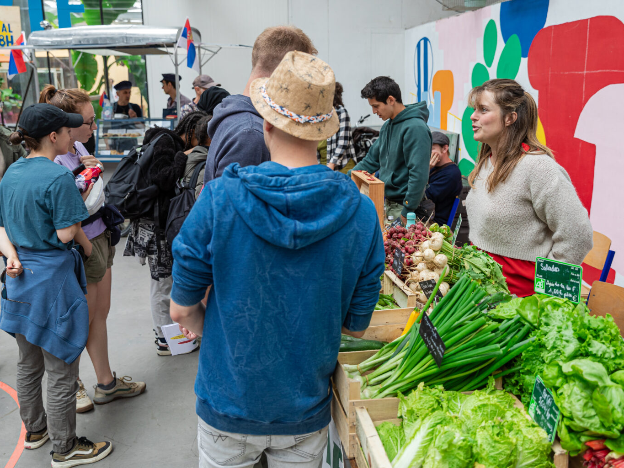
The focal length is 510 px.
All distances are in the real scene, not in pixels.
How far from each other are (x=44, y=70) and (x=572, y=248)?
43.1ft

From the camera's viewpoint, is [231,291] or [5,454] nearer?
[231,291]

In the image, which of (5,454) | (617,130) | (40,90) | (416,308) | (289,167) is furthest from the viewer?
(40,90)

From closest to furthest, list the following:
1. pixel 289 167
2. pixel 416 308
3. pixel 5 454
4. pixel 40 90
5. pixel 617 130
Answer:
pixel 289 167
pixel 416 308
pixel 5 454
pixel 617 130
pixel 40 90

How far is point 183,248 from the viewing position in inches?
53.2

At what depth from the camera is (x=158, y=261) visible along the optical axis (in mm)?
3819

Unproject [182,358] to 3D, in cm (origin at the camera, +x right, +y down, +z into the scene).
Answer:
(-106, 102, 418)

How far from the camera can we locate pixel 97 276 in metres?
3.07

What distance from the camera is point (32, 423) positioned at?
117 inches

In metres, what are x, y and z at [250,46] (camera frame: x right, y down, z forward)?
(-1.22, -3.74, 10.21)

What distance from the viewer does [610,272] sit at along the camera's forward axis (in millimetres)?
4445

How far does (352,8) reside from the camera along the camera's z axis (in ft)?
36.7

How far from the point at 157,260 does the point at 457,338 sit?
2676mm

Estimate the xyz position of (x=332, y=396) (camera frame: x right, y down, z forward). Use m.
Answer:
(0.07, 0.55, 1.73)

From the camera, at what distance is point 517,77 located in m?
6.03

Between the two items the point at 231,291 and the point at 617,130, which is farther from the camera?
the point at 617,130

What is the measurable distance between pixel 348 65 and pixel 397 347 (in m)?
10.3

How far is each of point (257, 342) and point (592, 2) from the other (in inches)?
187

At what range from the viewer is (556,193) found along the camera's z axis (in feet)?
7.39

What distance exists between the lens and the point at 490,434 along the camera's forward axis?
1.43 m

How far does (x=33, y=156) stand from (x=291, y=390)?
1.91 m

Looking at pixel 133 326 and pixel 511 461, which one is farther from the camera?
pixel 133 326

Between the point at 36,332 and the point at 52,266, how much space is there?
1.12 ft
